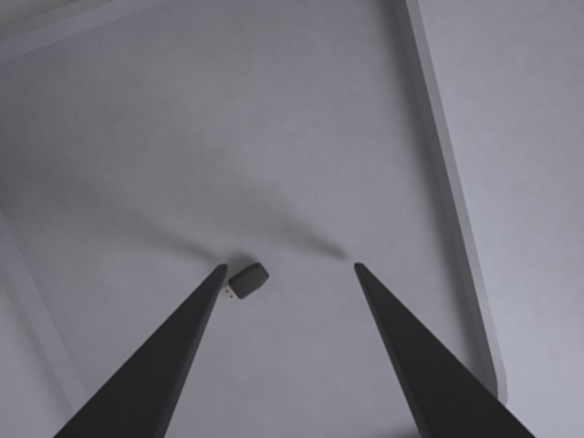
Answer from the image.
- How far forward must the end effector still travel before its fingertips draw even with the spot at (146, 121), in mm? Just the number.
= 25
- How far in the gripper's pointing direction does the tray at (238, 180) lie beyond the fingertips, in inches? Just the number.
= 0.7
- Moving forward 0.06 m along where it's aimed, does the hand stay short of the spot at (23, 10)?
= no
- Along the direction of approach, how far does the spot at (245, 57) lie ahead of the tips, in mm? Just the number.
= 32
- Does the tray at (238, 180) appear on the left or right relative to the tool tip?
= left
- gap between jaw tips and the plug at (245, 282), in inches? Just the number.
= 1.0
